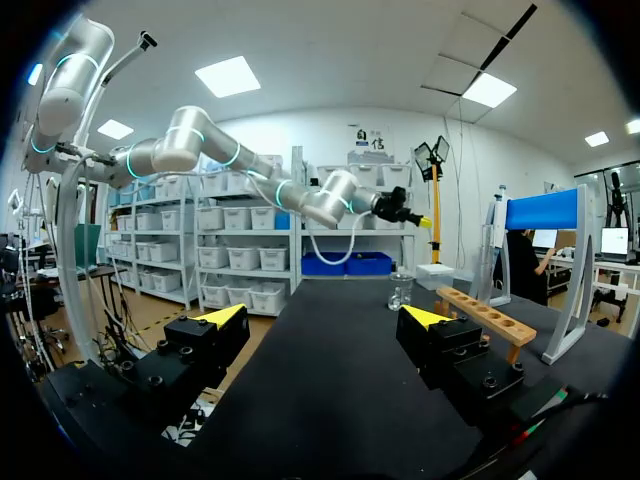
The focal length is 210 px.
- Tell me the distance from the viewpoint to the point at x=329, y=86.
a. 3.81 m
b. 1.12 m
c. 0.61 m
d. 2.06 m
- d
- Tell me the distance from the viewpoint to the point at x=147, y=256.
a. 2.16 m
b. 4.08 m
- a
- Tell me the distance from the viewpoint to the point at x=472, y=214.
a. 4.15 m
b. 1.38 m
c. 2.40 m
d. 7.21 m
- c
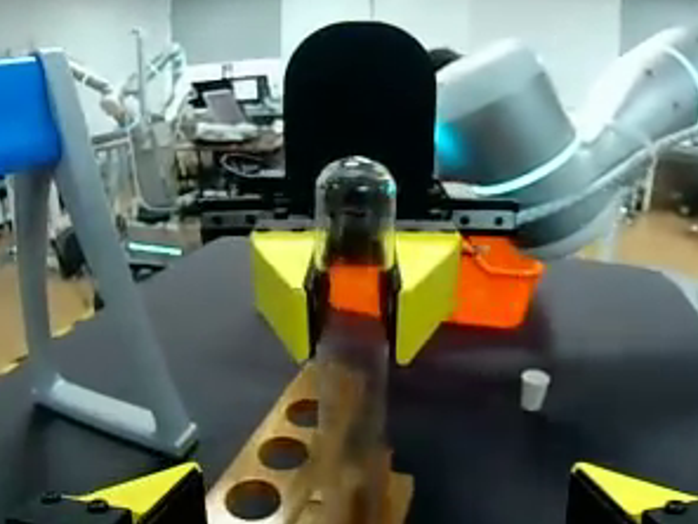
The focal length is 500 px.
- Tell me the distance from the viewpoint to the point at x=314, y=60.
a. 0.43 m
b. 0.30 m
c. 0.20 m
d. 0.14 m
- c
- Tell me the distance from the viewpoint to the point at x=38, y=190.
a. 3.01 m
b. 0.29 m
c. 0.63 m
d. 1.37 m
- b
- Tell me the distance from the viewpoint to the point at x=29, y=494.
a. 0.19 m
b. 0.13 m
c. 0.37 m
d. 0.26 m
- d
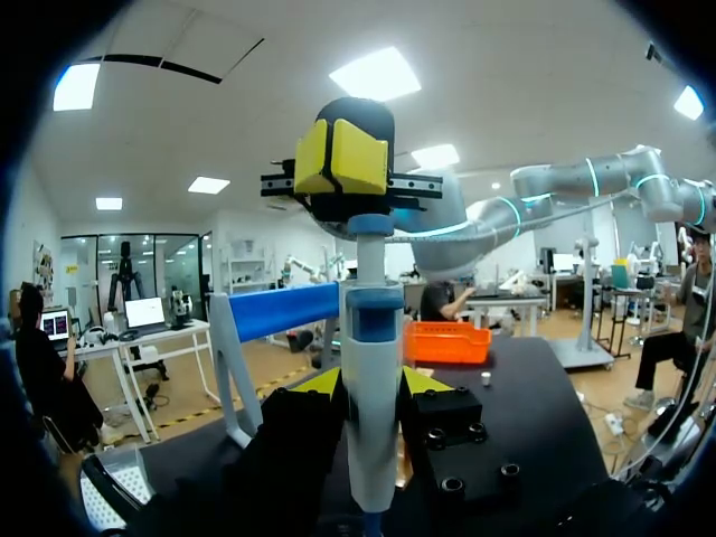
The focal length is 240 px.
- Tell me the distance from the viewpoint to the point at x=175, y=187.
a. 2.65 m
b. 1.71 m
- a
- Tell me the distance from the viewpoint to the point at x=361, y=348.
a. 0.11 m
b. 0.38 m
c. 0.21 m
- a
- Tell me the distance from the viewpoint to the point at x=471, y=194.
a. 8.32 m
b. 4.53 m
- b
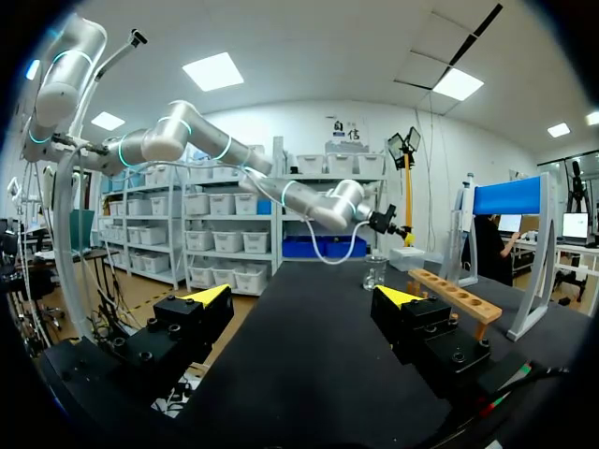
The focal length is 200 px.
- Tell me the distance from the viewpoint to the point at x=239, y=98.
a. 2.38 m
b. 0.90 m
c. 1.47 m
- a
- Tell me the distance from the viewpoint to the point at x=306, y=101.
a. 5.15 m
b. 2.51 m
- b
- Tell me the distance from the viewpoint to the point at x=278, y=107.
a. 2.54 m
b. 1.64 m
- a
